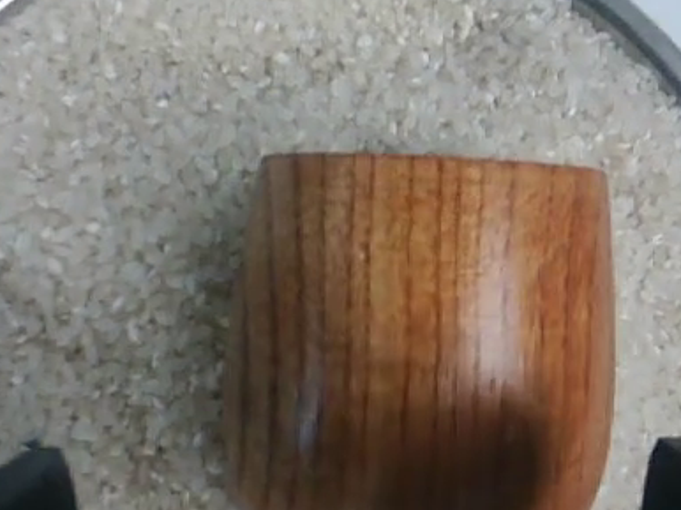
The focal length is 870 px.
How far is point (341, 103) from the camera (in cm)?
22.3
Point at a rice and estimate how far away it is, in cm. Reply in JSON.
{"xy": [39, 263], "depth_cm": 19.5}
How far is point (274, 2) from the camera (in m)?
0.230
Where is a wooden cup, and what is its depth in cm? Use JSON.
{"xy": [420, 364], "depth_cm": 14.0}
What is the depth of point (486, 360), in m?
0.141
